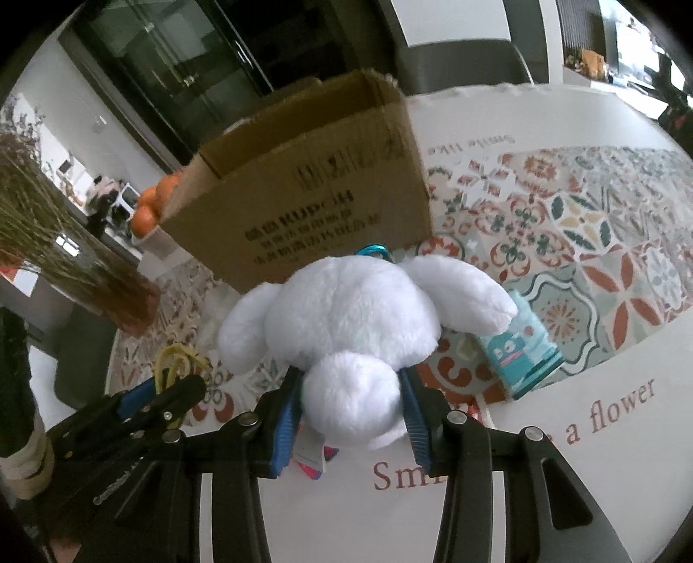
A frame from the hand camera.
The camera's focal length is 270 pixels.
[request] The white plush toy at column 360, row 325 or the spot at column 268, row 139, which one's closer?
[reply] the white plush toy at column 360, row 325
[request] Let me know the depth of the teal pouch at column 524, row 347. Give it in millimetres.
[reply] 160 mm
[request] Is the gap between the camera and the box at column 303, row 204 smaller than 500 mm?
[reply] yep
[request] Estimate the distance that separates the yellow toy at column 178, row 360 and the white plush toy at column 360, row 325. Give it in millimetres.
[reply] 135 mm
